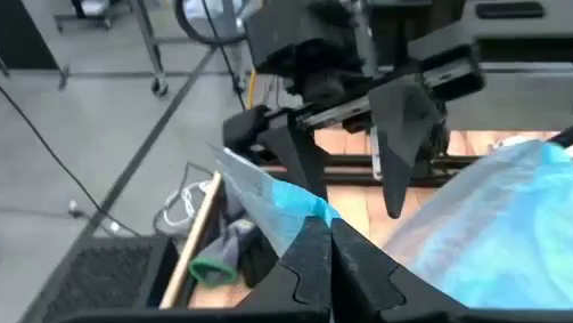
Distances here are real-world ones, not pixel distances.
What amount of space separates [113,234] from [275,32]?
71.45 inches

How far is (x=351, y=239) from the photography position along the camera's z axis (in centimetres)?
8.8

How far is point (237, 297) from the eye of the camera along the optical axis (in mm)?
571

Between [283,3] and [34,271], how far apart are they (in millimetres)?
1911

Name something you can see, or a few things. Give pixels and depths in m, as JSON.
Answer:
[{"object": "sky-blue bag", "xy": [278, 196], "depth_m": 0.120}]

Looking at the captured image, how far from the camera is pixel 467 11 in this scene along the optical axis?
3.065ft

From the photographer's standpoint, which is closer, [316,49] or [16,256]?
[316,49]

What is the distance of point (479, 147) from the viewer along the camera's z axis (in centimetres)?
74.3

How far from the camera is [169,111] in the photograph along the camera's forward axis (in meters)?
2.592

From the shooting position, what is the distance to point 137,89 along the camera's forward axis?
2.887 metres

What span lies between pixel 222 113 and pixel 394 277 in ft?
8.291

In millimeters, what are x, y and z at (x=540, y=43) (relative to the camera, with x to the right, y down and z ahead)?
(582, -269, 828)

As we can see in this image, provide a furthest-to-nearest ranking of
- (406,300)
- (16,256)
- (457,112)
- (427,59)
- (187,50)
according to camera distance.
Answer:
(187,50), (457,112), (16,256), (427,59), (406,300)

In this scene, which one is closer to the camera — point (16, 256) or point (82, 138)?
point (16, 256)

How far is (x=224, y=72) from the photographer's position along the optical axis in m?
2.989

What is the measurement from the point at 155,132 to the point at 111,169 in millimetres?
374

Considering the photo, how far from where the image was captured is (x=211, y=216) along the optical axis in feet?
2.193

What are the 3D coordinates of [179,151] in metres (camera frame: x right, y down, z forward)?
(-0.644, -0.060, 2.248)
